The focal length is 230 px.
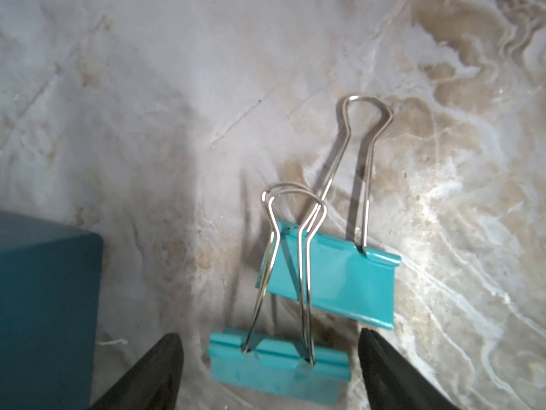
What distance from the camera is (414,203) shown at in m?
0.095

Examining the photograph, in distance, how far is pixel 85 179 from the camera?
0.107 meters

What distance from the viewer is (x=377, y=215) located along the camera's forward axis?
0.097m

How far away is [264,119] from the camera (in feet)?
0.326

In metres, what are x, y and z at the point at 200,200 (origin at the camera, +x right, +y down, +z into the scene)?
(-0.033, -0.002, 0.103)

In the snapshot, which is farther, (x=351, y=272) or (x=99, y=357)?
(x=99, y=357)

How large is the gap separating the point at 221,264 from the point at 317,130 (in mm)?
69

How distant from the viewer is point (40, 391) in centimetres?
8.2

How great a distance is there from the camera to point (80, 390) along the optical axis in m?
0.101

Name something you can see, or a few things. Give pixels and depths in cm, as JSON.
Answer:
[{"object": "teal chest", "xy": [18, 301], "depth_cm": 7.2}]

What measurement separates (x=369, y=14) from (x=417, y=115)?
0.042 m

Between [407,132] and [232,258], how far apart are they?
89 mm

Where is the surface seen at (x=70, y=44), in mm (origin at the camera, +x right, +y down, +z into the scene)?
(-92, -68, 105)

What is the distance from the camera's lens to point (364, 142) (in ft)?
0.316

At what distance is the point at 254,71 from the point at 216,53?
0.059ft

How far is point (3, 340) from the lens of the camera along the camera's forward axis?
0.222 ft
